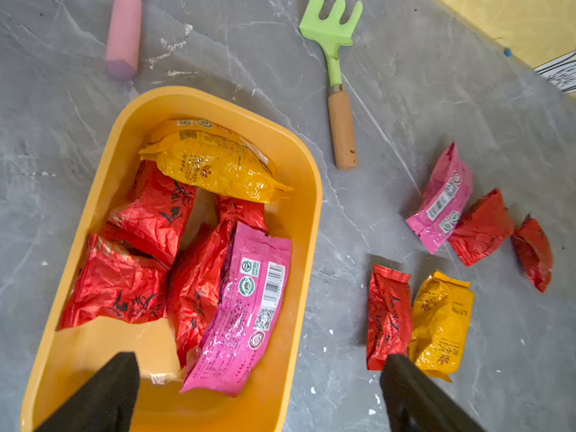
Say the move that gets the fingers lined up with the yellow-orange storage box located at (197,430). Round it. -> Left: 5 cm / down: 16 cm
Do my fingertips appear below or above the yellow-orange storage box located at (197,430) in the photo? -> Above
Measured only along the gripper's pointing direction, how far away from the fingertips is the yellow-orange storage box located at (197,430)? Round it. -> 7 cm
